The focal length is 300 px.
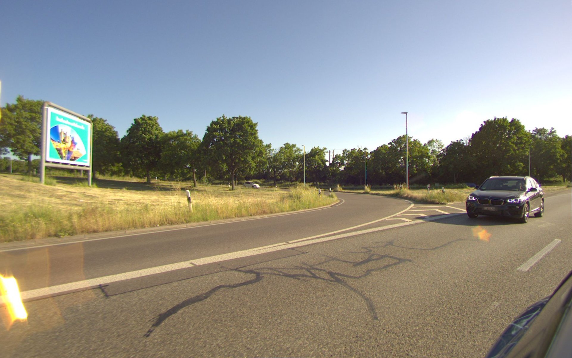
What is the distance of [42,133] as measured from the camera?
91.6 ft

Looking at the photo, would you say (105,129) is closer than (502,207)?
No

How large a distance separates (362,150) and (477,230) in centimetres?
7113

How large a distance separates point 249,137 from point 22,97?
44195mm

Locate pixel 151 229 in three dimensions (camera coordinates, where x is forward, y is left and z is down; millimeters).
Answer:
(8871, 3932, 1552)

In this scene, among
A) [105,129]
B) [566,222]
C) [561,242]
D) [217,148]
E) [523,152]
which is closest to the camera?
[561,242]

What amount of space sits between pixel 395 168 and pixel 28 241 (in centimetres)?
8057

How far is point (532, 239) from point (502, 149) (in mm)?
77345

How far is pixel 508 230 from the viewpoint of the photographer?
330 inches

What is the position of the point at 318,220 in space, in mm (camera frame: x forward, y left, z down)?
(10479, -1292, 1545)

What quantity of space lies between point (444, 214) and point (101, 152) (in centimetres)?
6428

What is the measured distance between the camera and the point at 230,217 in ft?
38.1

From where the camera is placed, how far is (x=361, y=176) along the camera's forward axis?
78.8 m

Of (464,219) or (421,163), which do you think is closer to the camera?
(464,219)

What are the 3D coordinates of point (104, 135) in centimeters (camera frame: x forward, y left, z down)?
(6152, 3707, -806)

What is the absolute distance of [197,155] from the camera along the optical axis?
56.8 metres

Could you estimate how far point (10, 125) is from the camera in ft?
171

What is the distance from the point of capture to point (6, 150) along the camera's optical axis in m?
52.6

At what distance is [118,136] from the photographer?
66612 millimetres

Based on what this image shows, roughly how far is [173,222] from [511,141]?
82222 millimetres

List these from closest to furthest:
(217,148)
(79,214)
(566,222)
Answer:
(79,214) < (566,222) < (217,148)

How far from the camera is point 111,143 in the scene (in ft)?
205

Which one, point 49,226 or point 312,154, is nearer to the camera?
point 49,226
